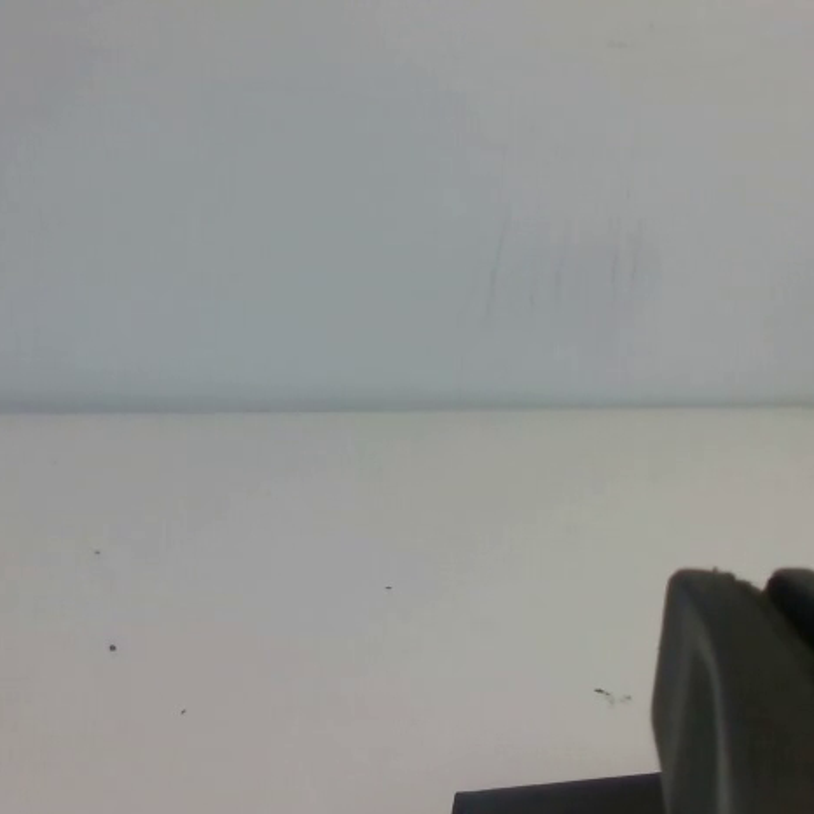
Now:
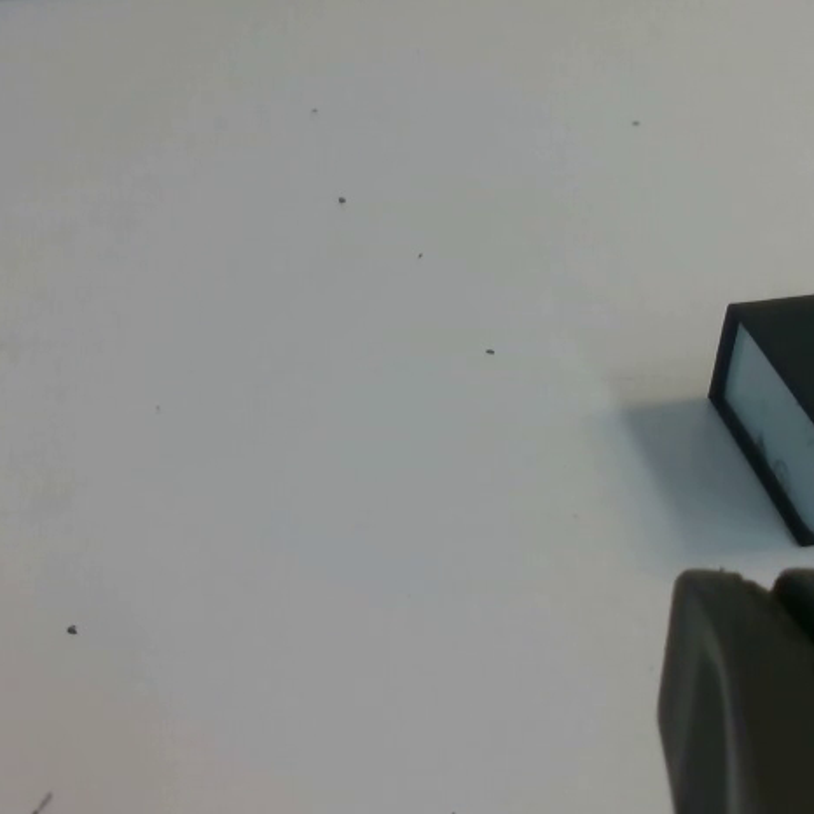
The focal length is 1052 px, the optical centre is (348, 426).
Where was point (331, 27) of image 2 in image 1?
[131, 487]
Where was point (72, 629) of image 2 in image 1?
out of view
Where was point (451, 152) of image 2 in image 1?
[232, 619]
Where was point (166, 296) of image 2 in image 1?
out of view
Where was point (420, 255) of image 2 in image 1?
[194, 725]
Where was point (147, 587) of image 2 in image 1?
out of view
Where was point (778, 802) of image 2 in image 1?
on the gripper
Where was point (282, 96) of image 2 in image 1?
[77, 552]
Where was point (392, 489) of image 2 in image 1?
out of view
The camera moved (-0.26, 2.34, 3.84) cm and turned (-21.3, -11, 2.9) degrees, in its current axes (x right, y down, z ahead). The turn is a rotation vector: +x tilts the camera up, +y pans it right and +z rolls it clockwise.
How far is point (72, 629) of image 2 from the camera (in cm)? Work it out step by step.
In image 1: out of view, so can't triangulate
Depth by eye ≈ 28.3 cm
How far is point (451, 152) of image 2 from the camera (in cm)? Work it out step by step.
In image 1: (232, 619)
Lens distortion: small
With the camera's turn undone = (232, 619) rotated by (21.3, 11, -2.9) degrees = (437, 223)
Parallax in y = 223 − 152 = 71 px
Pixels from centre = 223 − 426 = -203 px
Depth = (focal length × move down − pixels from centre × move ahead) ÷ parallax = (1052 × 2.34 − (-203) × 3.84) ÷ 71 = (2461.68 − (-779.52)) ÷ 71 = 3241.2 ÷ 71 = 45.7 cm
